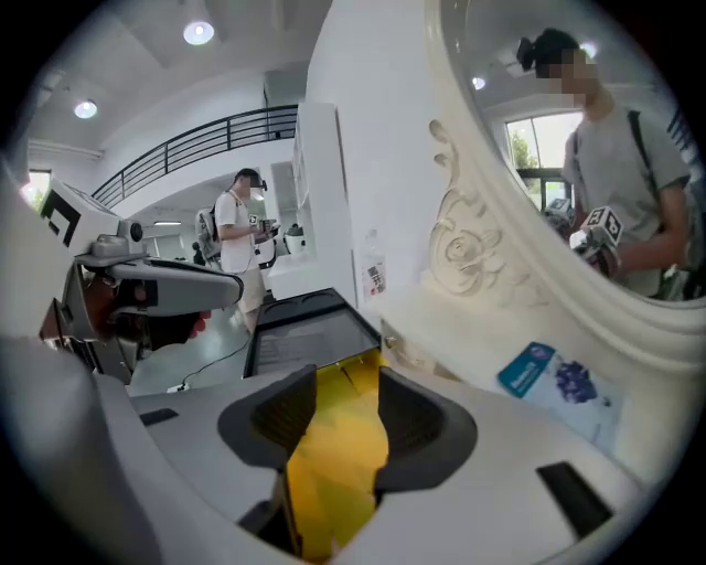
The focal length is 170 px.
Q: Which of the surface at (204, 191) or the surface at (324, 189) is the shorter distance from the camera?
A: the surface at (324, 189)
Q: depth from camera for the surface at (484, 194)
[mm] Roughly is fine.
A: approximately 174mm
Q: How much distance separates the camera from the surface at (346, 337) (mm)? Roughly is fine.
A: approximately 274mm
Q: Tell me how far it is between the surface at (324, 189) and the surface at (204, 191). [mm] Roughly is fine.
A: approximately 3196mm
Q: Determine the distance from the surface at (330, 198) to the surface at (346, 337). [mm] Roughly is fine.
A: approximately 1008mm
